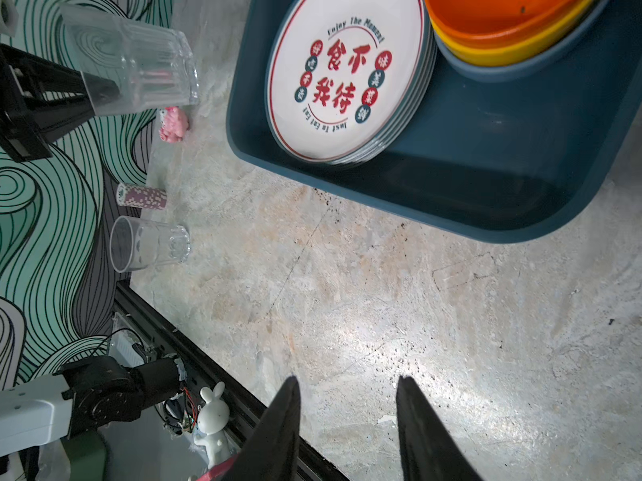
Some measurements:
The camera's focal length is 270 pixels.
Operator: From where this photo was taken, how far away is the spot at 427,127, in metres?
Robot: It's 0.255 m away.
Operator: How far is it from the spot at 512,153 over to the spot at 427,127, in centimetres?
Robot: Straight line: 7.9 cm.
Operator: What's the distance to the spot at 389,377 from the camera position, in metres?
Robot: I'd say 0.276 m.
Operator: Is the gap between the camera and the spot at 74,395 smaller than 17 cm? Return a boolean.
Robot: false
